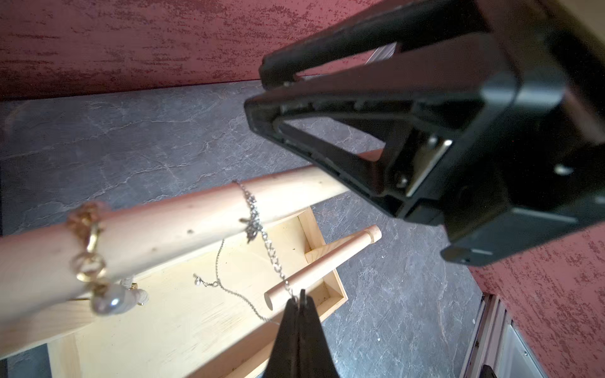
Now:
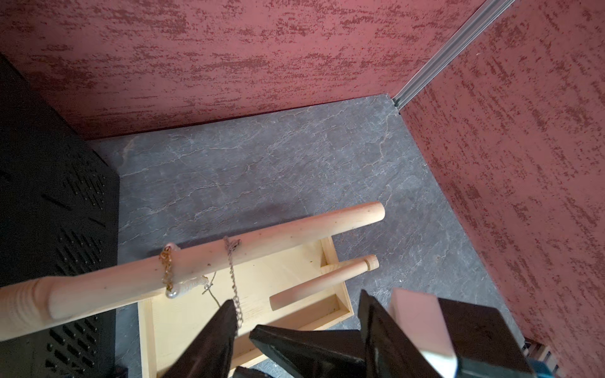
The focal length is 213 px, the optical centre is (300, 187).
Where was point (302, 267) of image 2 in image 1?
[286, 257]
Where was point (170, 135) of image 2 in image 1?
[88, 102]
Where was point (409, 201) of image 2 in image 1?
hidden
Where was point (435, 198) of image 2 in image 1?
hidden
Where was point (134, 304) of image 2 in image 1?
[42, 348]
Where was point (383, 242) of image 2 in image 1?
[362, 220]
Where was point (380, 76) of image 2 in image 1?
hidden
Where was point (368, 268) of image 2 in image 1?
[371, 240]
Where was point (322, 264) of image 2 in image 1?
[306, 250]
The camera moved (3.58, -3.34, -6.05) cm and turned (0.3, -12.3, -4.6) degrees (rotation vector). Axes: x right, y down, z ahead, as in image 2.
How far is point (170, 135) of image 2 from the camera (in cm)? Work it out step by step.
Match in image 1: (88, 102)
Lens distortion: small
With the camera's turn undone = (88, 102) rotated by (-0.3, 12.3, 4.6) degrees = (170, 104)
Parallax in y = 104 - 135 = -31 px
Pixels from centre = 104 - 187 = -83 px
Depth = (focal length * move down - pixels from centre * move ahead) / parallax = (213 * (-3.34) - (-83) * (-6.05)) / (-31) = (-711.42 - 502.15) / (-31) = -1213.57 / (-31) = 39.1 cm
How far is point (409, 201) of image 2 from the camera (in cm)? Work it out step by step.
Match in image 1: hidden, so can't triangulate
Depth by eye: about 55.0 cm
